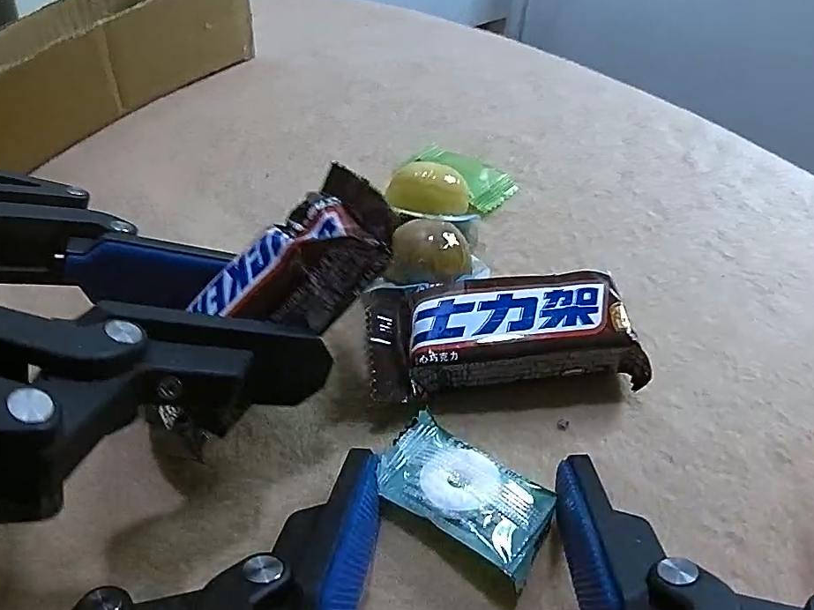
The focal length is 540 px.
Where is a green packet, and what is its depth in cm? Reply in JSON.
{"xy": [491, 188], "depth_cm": 21.0}
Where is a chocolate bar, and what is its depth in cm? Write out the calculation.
Position in the image: (476, 331)
Edge pixels: (367, 344), (631, 328)
Span in pixels = sqrt((631 - 367)^2 + (344 - 328)^2) = 264 px
Real span: about 7.3 cm
Depth = focal length * real span / span in pixels = 540 * 7.3 / 264 = 14.9 cm
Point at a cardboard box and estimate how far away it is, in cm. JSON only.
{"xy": [41, 85], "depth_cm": 19.3}
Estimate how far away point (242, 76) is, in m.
0.28
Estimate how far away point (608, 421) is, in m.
0.15
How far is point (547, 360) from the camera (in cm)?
14.4
